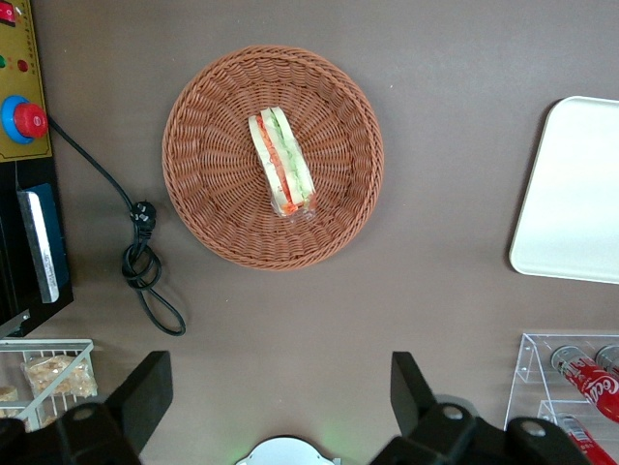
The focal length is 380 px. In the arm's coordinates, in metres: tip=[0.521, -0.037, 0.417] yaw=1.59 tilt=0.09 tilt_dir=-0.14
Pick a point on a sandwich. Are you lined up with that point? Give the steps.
Sandwich: at (288, 178)
Going straight down, the gripper lands at: (305, 209)
Gap right in the picture ≈ -0.018 m
Gap up in the picture ≈ 0.045 m
Picture right, in the arm's axes = (cos(yaw), sin(yaw)) = (cos(1.59), sin(1.59)) = (-0.019, 1.000)
Picture up, in the arm's axes = (-sin(yaw), cos(yaw)) = (-1.000, -0.019)
Move = gap right × picture right + gap up × picture up = -0.018 × (-0.019, 1.000) + 0.045 × (-1.000, -0.019) = (-0.045, -0.019) m
Goal = tip + move = (0.521, -0.037) + (-0.045, -0.019) = (0.476, -0.056) m
Length of the move = √((-0.045)² + (-0.019)²) = 0.049 m
Lined up (within 0.02 m)? 0.049 ≥ 0.02, so no
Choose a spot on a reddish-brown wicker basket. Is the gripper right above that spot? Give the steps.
Reddish-brown wicker basket: at (216, 183)
Going straight down, the gripper lands at: (305, 209)
Gap right in the picture ≈ -0.130 m
Gap up in the picture ≈ 0.030 m
Picture right, in the arm's axes = (cos(yaw), sin(yaw)) = (cos(1.59), sin(1.59)) = (-0.019, 1.000)
Picture up, in the arm's axes = (-sin(yaw), cos(yaw)) = (-1.000, -0.019)
Move = gap right × picture right + gap up × picture up = -0.130 × (-0.019, 1.000) + 0.030 × (-1.000, -0.019) = (-0.028, -0.131) m
Goal = tip + move = (0.521, -0.037) + (-0.028, -0.131) = (0.493, -0.168) m
Length of the move = √((-0.028)² + (-0.131)²) = 0.134 m
Lined up (within 0.02 m)? 0.134 ≥ 0.02, so no
